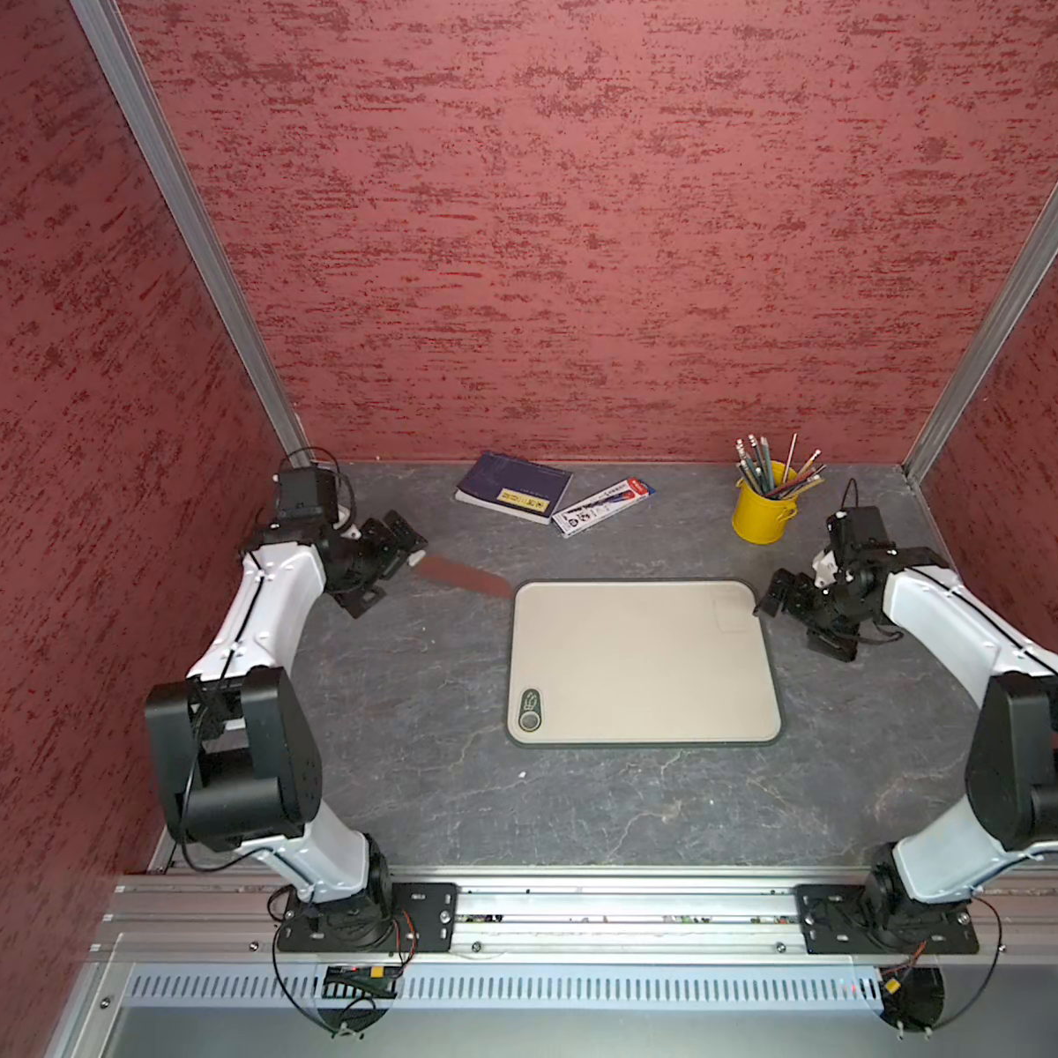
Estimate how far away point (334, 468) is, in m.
1.229
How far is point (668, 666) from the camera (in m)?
0.952
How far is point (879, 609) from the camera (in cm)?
66.5
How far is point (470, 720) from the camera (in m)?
0.914
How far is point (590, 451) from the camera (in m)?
1.256
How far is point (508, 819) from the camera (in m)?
0.827
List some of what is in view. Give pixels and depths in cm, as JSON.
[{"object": "coloured pencils bunch", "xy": [755, 461], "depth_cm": 107.2}, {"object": "yellow metal pencil cup", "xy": [755, 512], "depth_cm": 106.0}, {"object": "dark blue notebook", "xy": [529, 491], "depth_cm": 117.6}, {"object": "white pen box", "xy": [619, 497], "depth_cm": 116.8}]
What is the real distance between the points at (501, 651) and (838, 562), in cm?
50.4
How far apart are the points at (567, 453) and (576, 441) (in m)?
0.038
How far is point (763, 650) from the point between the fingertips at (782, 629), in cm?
7.3
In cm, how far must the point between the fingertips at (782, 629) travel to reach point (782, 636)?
9.0
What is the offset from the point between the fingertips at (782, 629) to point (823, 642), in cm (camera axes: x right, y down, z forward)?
2.5, 0.2, -9.1
